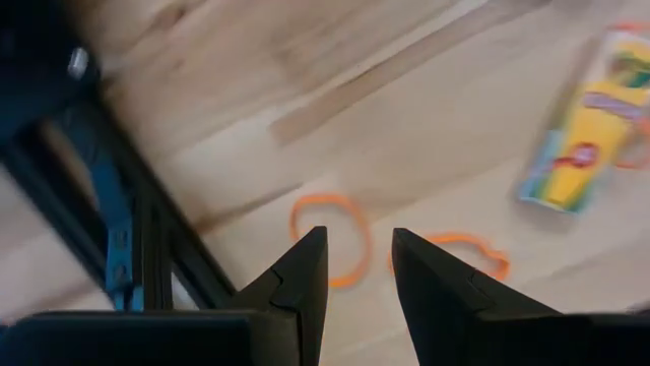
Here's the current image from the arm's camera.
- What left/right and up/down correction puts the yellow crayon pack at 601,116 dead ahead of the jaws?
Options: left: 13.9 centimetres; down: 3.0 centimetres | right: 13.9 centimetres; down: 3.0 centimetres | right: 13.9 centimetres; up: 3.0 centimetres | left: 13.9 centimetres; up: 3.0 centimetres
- right: 13.9 centimetres; up: 3.0 centimetres
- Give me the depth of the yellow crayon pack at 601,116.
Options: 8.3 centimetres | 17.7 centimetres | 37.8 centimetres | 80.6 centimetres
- 17.7 centimetres
